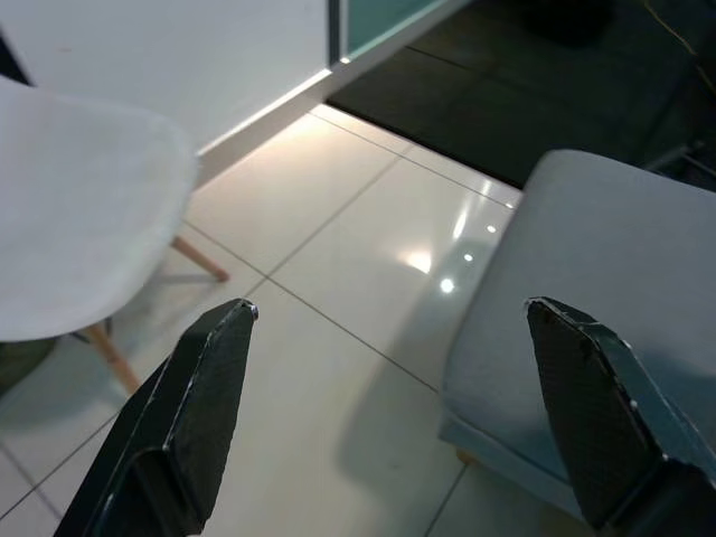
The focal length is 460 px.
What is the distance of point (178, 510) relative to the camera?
73 mm

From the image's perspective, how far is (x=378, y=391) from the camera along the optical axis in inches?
35.94

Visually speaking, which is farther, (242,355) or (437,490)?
(437,490)

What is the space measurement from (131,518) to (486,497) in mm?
886

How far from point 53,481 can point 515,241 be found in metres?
0.879

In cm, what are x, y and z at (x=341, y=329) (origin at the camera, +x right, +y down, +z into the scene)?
(-4.1, 13.6, 99.0)

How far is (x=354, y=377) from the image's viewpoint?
927 mm

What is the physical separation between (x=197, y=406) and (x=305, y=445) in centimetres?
84.2

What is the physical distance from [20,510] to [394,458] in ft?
2.105

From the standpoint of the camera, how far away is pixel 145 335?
96.8 centimetres

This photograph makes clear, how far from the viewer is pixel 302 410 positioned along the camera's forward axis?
0.887 metres

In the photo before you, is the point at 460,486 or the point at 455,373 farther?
the point at 460,486

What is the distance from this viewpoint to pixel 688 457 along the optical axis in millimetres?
64

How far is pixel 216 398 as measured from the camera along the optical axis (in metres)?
0.085

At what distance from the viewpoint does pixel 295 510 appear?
80.1cm

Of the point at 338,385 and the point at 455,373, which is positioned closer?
the point at 455,373

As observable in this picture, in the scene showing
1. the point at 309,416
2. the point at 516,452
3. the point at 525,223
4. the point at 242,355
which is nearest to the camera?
the point at 242,355

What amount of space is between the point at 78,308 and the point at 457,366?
450 mm

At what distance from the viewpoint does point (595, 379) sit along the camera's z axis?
0.263 feet

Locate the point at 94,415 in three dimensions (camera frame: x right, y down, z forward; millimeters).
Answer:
(-504, 283, 867)

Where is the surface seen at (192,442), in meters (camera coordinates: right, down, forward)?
(-0.027, 0.029, 0.074)

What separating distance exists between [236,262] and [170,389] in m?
1.055

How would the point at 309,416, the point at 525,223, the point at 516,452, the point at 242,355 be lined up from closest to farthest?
the point at 242,355 < the point at 516,452 < the point at 525,223 < the point at 309,416
